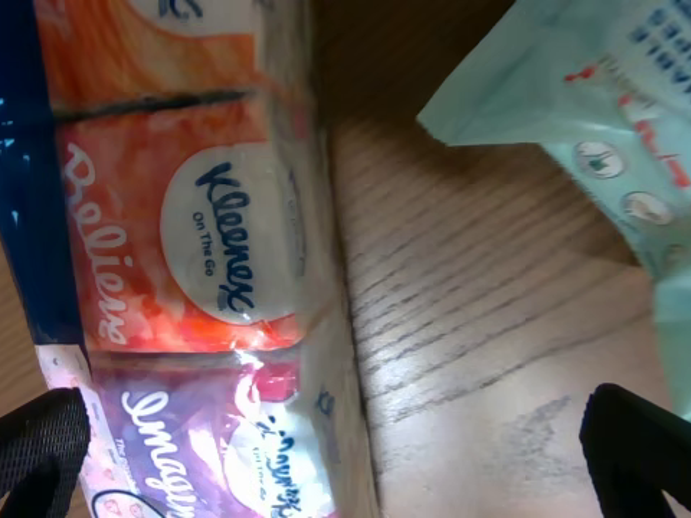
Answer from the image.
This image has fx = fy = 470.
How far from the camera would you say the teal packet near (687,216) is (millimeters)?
101 millimeters
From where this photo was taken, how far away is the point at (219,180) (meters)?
0.089 meters
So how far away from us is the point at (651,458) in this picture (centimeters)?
7.6 centimeters
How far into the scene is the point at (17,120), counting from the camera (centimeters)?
9.1 centimeters
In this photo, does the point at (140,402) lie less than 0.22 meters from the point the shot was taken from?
yes
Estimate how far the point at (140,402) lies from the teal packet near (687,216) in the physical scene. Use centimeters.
12.8 centimeters
